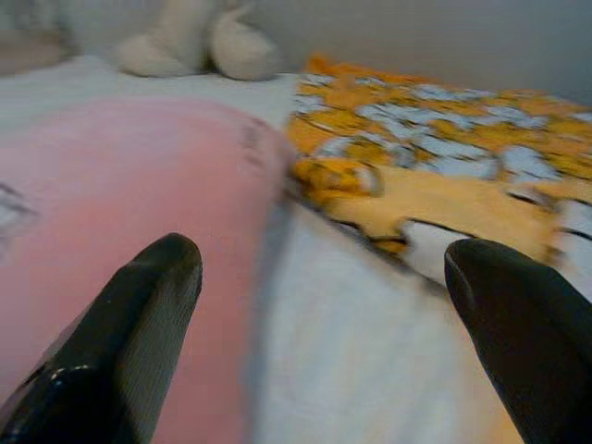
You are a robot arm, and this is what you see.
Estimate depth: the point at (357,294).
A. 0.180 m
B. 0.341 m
B.
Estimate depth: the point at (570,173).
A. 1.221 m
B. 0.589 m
B.
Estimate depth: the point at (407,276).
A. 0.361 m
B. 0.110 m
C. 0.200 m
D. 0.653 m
A.
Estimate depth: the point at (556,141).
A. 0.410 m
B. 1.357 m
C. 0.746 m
C.
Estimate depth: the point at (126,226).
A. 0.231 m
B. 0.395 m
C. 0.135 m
A.
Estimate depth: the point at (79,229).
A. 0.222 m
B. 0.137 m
A.
